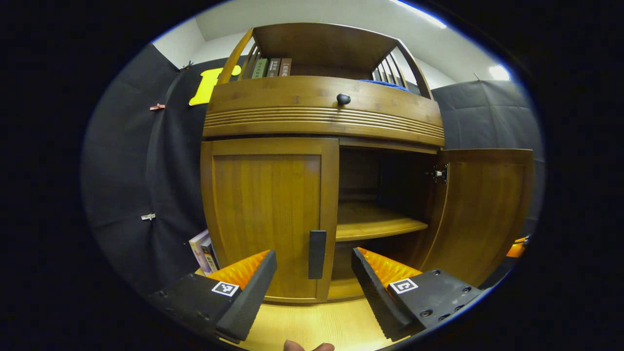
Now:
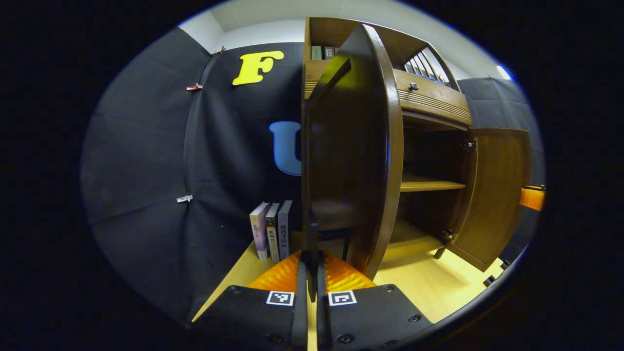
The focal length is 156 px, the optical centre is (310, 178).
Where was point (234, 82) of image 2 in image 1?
[190, 102]
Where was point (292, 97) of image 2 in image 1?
hidden
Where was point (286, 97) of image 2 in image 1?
hidden
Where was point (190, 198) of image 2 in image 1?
[152, 216]
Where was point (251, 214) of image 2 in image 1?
[191, 241]
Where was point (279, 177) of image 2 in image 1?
hidden
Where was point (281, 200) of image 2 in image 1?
hidden
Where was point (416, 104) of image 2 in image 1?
[347, 125]
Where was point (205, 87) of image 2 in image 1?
[167, 106]
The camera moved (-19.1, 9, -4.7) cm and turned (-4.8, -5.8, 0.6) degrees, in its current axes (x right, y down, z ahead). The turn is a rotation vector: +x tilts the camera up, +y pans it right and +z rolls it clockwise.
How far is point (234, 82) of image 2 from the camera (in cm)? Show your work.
In image 1: (190, 102)
Lens distortion: too large to triangulate
Depth by eye ≈ 68.0 cm
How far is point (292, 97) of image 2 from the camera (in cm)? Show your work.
In image 1: hidden, so can't triangulate
Depth by eye ≈ 73.6 cm
